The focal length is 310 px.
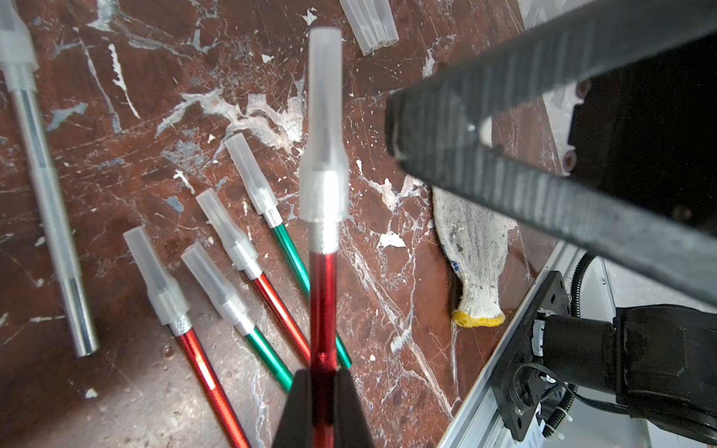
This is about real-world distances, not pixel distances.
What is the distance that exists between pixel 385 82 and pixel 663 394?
313mm

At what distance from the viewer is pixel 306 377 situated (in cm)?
8.9

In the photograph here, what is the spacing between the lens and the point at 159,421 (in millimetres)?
129

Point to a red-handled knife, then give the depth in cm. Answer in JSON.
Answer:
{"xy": [324, 307], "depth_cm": 8.3}

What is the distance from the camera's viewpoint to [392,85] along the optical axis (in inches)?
10.13

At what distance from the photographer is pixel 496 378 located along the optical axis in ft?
1.04

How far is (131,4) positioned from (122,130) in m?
0.06

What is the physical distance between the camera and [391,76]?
257 millimetres

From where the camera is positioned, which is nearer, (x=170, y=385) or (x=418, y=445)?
(x=170, y=385)

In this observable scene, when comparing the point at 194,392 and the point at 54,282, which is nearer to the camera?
the point at 54,282

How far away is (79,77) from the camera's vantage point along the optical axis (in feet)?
0.38

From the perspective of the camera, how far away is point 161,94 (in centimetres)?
13.7

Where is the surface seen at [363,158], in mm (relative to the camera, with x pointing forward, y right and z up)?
(227, 2, 45)

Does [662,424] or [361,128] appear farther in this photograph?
[662,424]

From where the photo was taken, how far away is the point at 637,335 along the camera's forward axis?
30.3 cm

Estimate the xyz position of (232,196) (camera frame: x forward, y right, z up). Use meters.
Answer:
(0.158, -0.067, 0.014)

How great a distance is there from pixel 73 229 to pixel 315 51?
0.12 m

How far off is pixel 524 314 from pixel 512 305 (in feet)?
0.09
